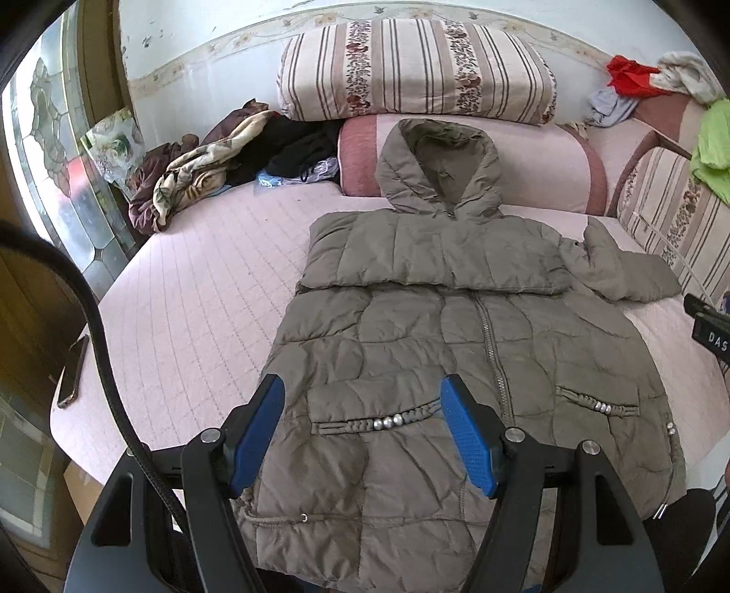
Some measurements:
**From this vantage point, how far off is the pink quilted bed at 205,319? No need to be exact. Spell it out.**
Thirty-nine centimetres.

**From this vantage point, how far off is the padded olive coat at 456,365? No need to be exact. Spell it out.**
Twenty-eight centimetres.

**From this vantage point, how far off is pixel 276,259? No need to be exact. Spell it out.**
Forty-nine centimetres.

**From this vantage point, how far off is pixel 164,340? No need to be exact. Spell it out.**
Thirty-six centimetres.

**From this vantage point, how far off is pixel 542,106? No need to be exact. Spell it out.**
Forty-nine centimetres.

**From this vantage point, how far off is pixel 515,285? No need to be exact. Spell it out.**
Thirty-six centimetres.

